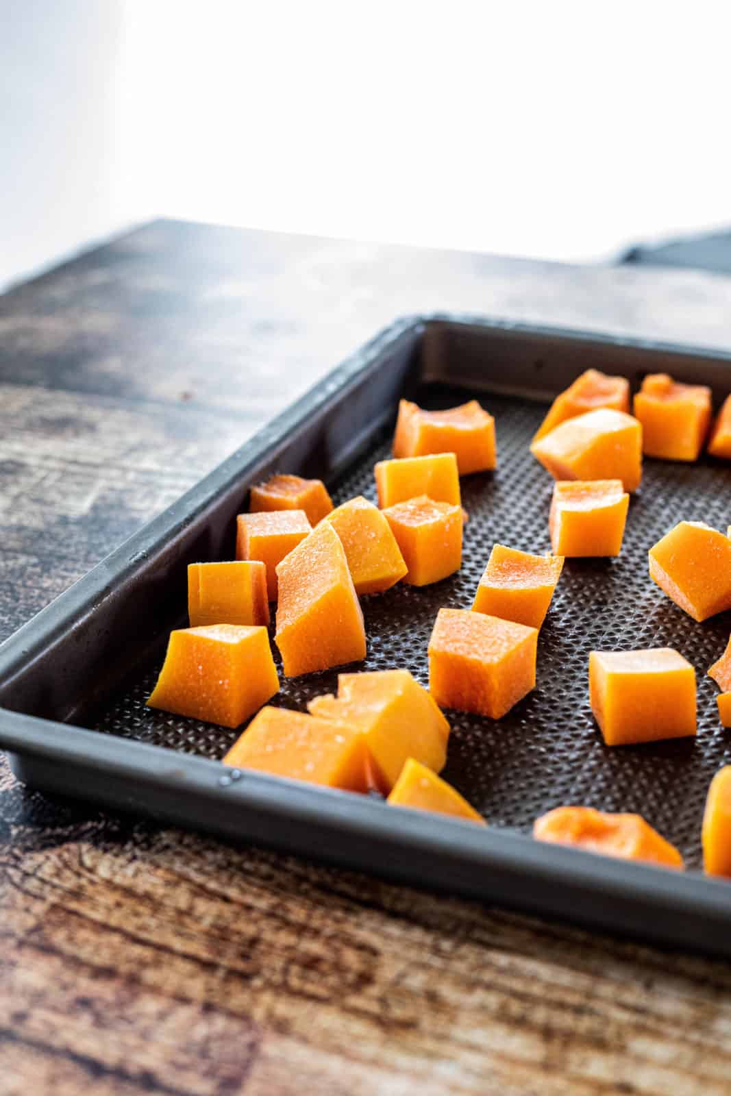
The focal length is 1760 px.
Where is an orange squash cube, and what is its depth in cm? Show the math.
Location: (318, 606)
Endpoints: (317, 526), (318, 668)
Span in pixels = sqrt((318 - 317)^2 + (668 - 526)^2) = 142 px
True span: about 3.6 cm
Depth = focal length * true span / span in pixels = 1760 * 3.6 / 142 = 44.6 cm
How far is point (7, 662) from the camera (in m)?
0.40
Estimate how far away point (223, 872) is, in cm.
38.2
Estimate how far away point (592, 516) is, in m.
0.49
